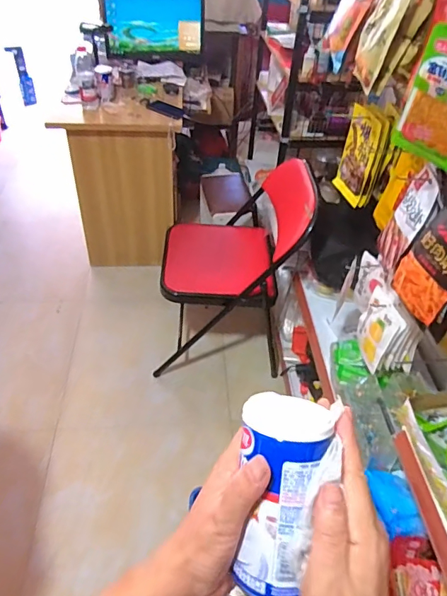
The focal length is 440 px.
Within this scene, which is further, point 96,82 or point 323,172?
point 323,172

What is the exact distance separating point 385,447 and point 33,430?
107.3 centimetres

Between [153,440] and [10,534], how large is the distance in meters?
0.47

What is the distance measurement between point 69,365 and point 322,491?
1469 millimetres

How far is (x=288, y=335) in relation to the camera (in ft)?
5.28

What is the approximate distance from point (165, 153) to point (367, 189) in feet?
2.75

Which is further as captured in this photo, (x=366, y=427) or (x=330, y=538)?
(x=366, y=427)

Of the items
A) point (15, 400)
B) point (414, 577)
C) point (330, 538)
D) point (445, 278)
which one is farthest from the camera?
point (15, 400)

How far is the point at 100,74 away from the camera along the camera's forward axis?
157.6cm

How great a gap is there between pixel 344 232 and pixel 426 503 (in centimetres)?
83.6

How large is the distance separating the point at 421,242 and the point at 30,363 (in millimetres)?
1383

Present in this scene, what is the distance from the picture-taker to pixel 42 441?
146.8 centimetres

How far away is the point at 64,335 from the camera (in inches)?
67.35

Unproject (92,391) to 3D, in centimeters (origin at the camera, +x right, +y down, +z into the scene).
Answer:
(-45.9, 31.9, 159.8)

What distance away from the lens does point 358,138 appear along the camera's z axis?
1.09 metres

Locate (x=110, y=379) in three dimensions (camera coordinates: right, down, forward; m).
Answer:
(-0.408, 0.286, 1.646)

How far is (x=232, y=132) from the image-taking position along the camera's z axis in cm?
258.0

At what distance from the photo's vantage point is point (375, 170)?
108.0 cm

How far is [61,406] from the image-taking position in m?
1.54

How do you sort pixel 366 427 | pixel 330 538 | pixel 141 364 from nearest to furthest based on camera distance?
1. pixel 330 538
2. pixel 366 427
3. pixel 141 364

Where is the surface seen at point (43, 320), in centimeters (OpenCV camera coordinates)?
(-70.9, 8.2, 176.9)

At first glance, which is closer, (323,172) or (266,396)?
(266,396)

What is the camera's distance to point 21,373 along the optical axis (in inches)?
62.97
